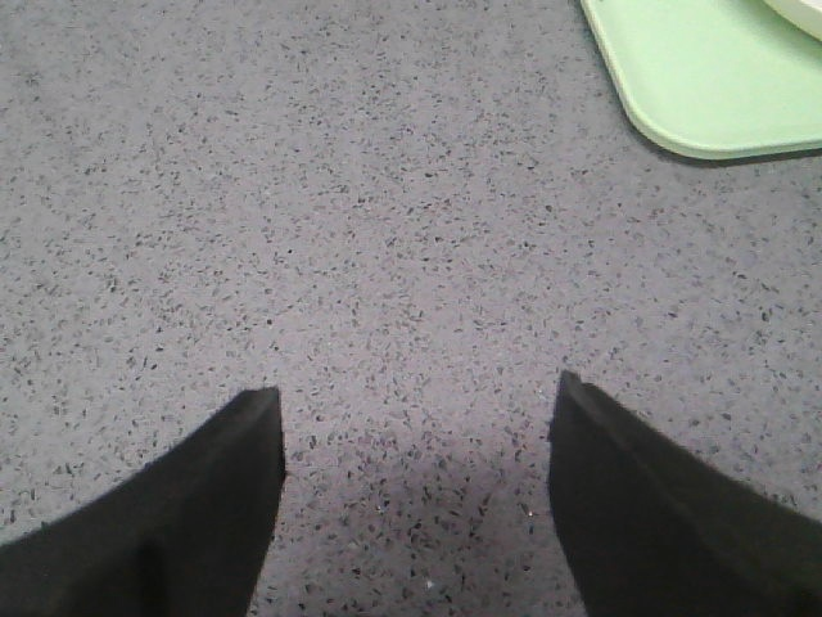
Should the TCP slide left or right to align with the light-green tray at (717, 77)?
right

Quick one: depth of the light-green tray at (717, 77)? Use centimeters.
30.1 centimeters

In the wrist-mounted camera's frame, is an up or a down shift needed to point at the light-green tray at (717, 77)?
up

